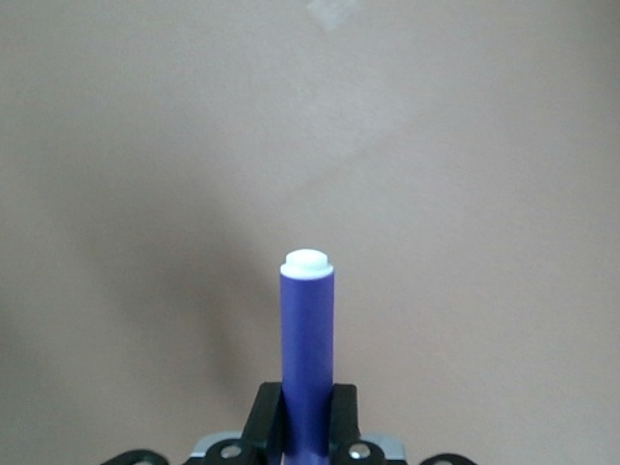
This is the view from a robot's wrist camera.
Which of the pen located at [307, 323] or pixel [458, 237] is the shorter distance from the camera? -> the pen located at [307, 323]
What's the range from the camera to pixel [82, 391]? -> 361 millimetres
Determine whether pixel [576, 43] is located at a distance greater than 700 millimetres from the camera. -> no
How far does the pen located at [307, 323] sit from pixel [576, 43]? -> 324 millimetres
